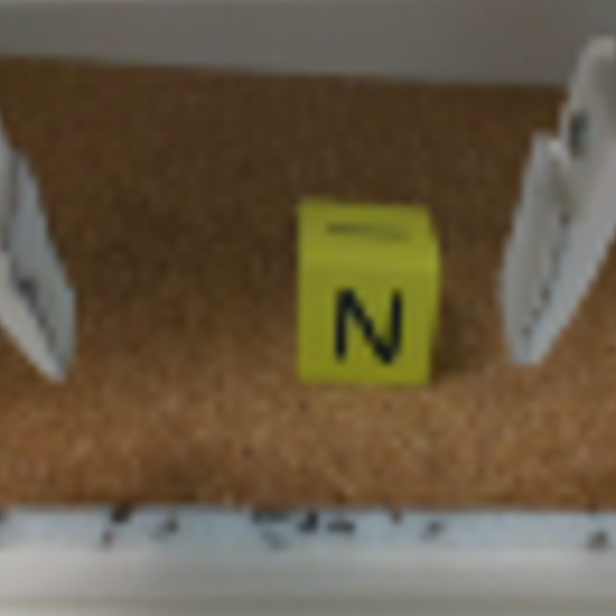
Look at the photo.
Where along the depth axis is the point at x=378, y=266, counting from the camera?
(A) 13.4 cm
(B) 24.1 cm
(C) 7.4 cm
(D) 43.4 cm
(B) 24.1 cm
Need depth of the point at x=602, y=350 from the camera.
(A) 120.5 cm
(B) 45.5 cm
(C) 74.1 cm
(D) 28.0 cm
(D) 28.0 cm
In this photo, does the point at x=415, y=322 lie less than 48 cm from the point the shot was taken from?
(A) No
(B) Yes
(B) Yes
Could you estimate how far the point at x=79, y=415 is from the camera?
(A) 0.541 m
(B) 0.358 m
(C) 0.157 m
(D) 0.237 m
(D) 0.237 m
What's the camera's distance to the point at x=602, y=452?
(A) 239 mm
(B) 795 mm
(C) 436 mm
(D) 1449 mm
(A) 239 mm
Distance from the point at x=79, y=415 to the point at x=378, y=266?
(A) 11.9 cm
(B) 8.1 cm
(B) 8.1 cm
